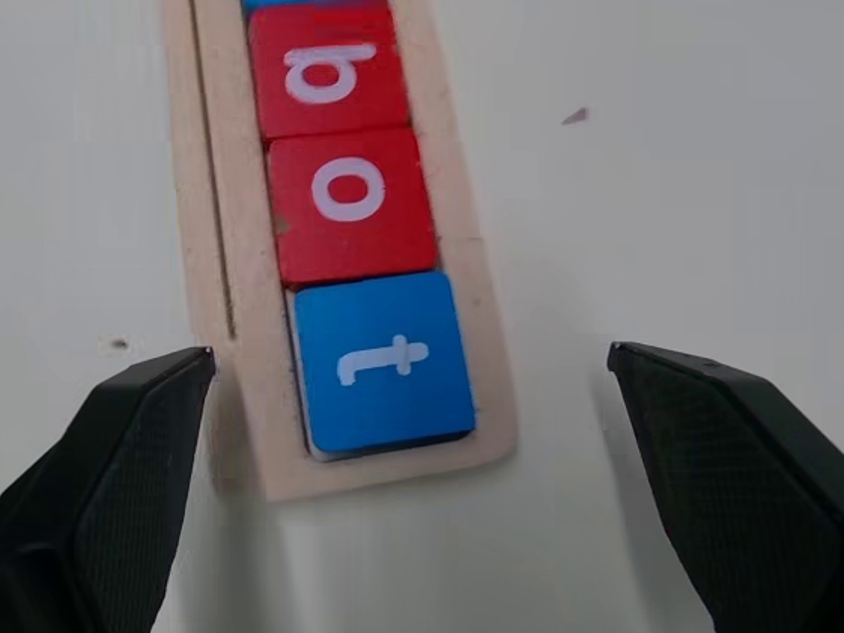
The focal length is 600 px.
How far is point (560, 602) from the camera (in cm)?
11.9
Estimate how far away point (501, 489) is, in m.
0.12
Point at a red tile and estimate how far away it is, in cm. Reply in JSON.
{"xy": [327, 68], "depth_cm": 12.4}
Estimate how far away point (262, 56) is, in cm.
12.4
